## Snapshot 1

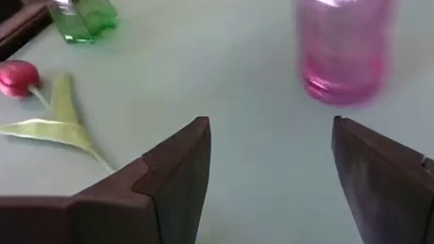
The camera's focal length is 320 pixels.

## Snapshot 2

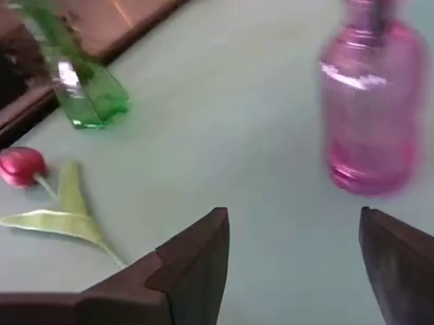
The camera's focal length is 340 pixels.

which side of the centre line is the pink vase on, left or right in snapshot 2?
Right.
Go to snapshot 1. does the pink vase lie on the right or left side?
Right.
